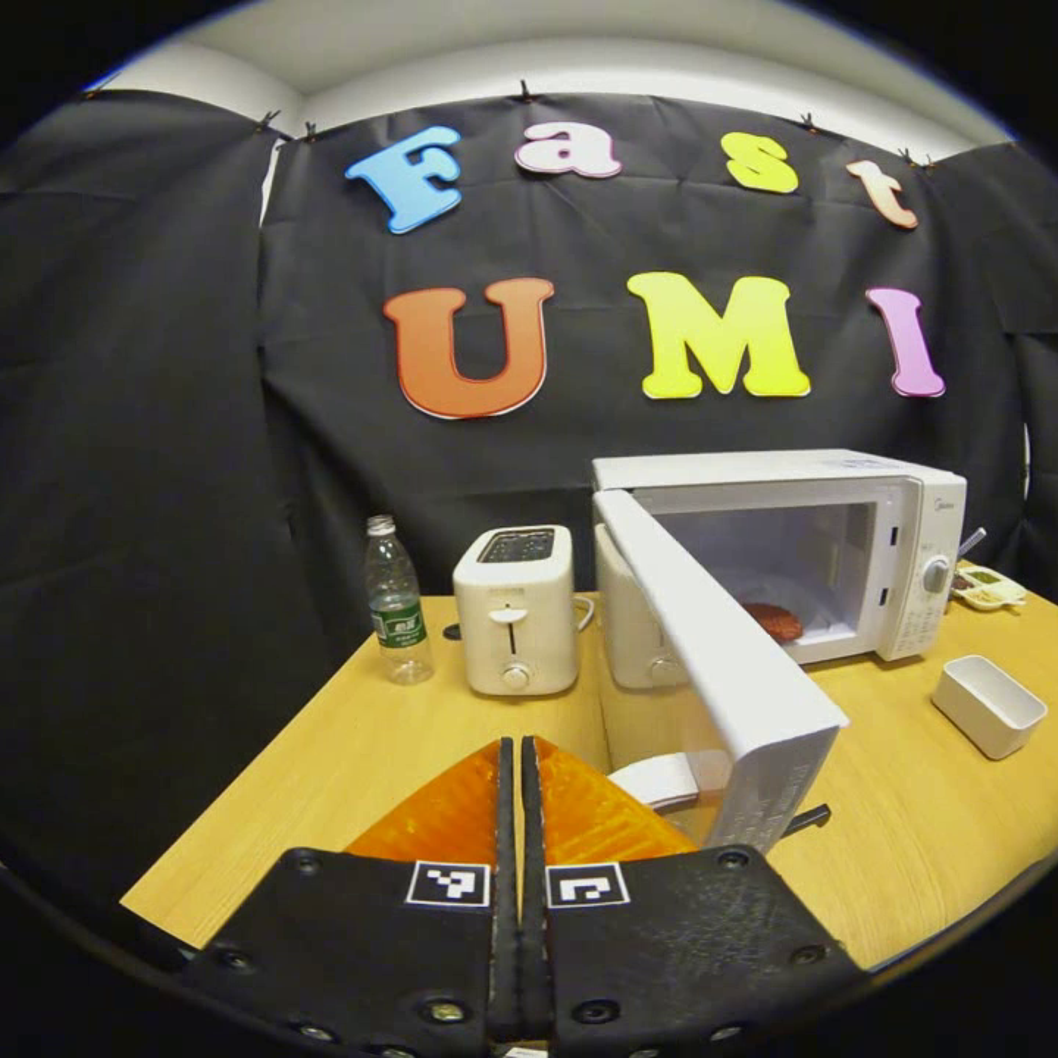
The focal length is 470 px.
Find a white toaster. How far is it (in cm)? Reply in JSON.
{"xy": [512, 578], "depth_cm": 41.9}
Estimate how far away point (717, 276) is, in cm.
71.2
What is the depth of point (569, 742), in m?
0.369
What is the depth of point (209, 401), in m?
0.606
